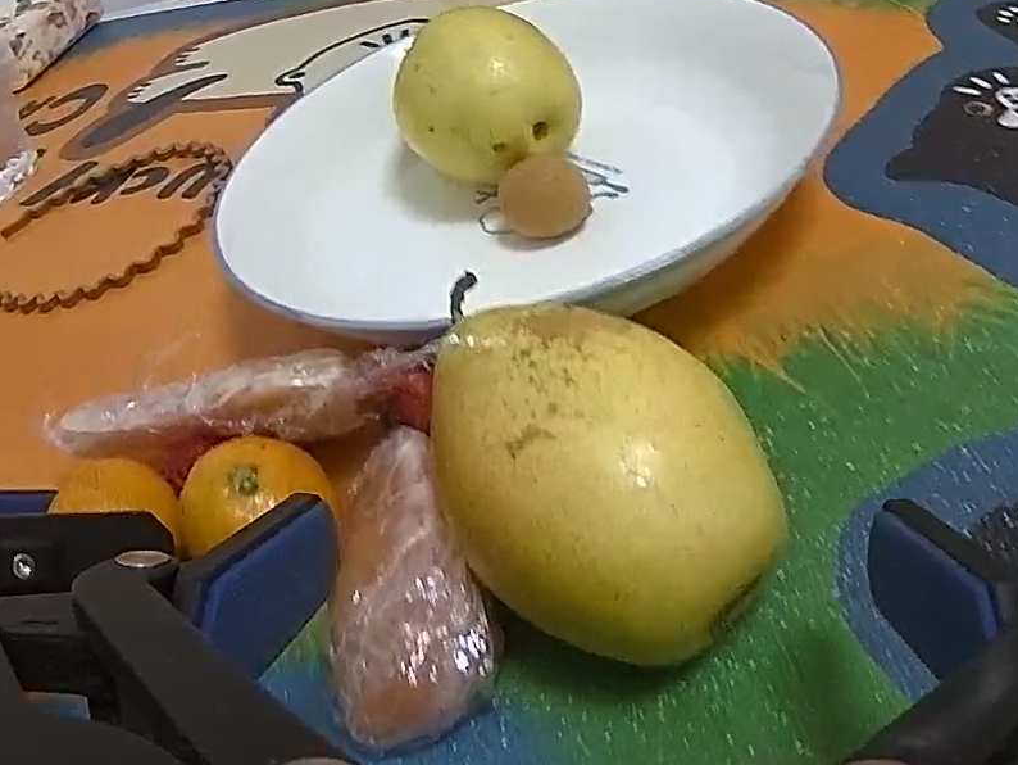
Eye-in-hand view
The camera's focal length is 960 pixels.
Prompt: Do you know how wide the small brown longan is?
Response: That'd be about 1.1 inches.

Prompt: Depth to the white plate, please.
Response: The white plate sits about 13.2 inches away.

